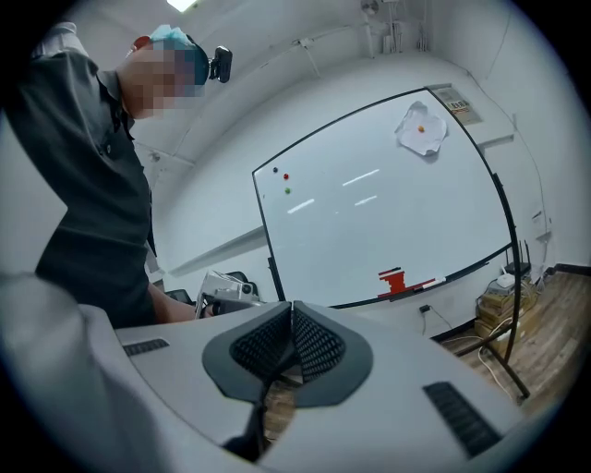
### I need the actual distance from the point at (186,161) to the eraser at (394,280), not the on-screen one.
9.9 ft.

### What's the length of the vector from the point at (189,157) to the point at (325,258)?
8.8 ft.

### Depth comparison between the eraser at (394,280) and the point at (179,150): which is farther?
The point at (179,150).

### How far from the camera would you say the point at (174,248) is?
6.9 ft.

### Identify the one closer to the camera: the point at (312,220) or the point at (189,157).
The point at (312,220).

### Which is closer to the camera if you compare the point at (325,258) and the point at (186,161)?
The point at (325,258).

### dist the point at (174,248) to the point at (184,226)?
1.8 ft.

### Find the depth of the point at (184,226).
6.5 ft.

